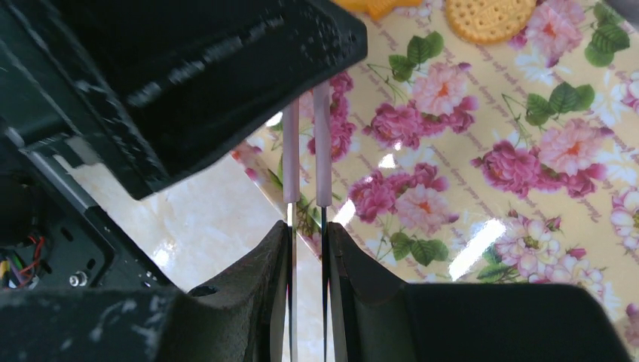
Of the spot at pixel (246, 39) and the spot at pixel (248, 240), the camera is closer to the spot at pixel (246, 39).
A string stretched from the spot at pixel (538, 256) to the spot at pixel (246, 39) would measure 20.4 centimetres.
Ranking the spot at pixel (271, 234) and the spot at pixel (538, 256) by depth, the farther comes out as the spot at pixel (538, 256).
The range from the camera to the spot at pixel (390, 228) is 21.7 centimetres.
